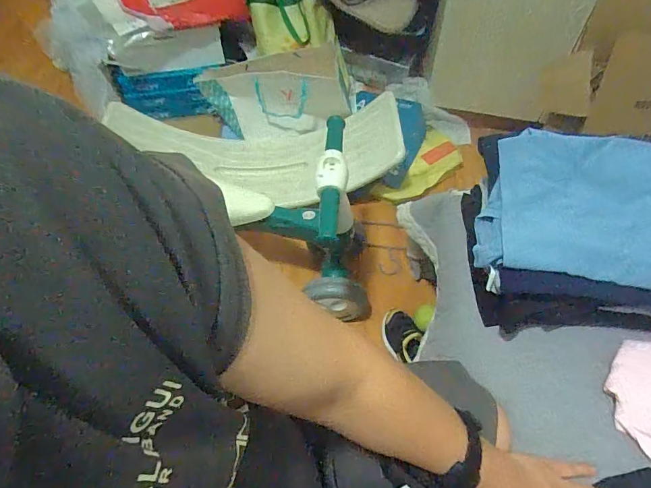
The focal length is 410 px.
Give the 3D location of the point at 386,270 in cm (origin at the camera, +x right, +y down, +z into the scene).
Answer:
(16.8, 7.3, 111.0)

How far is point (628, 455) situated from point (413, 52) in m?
1.30

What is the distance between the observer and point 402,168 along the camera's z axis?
126.9cm

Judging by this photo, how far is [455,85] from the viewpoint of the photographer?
1.31m

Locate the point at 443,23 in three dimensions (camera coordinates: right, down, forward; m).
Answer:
(0.373, -0.694, 1.262)

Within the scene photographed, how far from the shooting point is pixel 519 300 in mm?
526

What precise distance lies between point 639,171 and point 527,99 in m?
0.76

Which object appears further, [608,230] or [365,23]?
[365,23]

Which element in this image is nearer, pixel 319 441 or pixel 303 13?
pixel 319 441

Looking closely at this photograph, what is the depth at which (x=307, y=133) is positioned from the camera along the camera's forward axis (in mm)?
1328

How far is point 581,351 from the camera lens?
0.52 m

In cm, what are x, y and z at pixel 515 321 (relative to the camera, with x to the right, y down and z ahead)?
(26.5, 10.8, 54.9)

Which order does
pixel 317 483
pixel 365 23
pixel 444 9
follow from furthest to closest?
pixel 365 23 > pixel 444 9 > pixel 317 483

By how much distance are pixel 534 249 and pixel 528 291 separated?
55 mm

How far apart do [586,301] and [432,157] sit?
863 mm

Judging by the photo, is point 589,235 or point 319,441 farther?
point 589,235

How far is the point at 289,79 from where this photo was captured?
1177 mm

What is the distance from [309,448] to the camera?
1.413 feet

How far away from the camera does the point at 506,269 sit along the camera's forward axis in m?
0.52

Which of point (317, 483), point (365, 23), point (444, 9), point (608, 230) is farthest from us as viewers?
point (365, 23)

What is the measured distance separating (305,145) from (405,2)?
541mm

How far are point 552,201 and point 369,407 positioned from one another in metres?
0.39

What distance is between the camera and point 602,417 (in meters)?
0.48
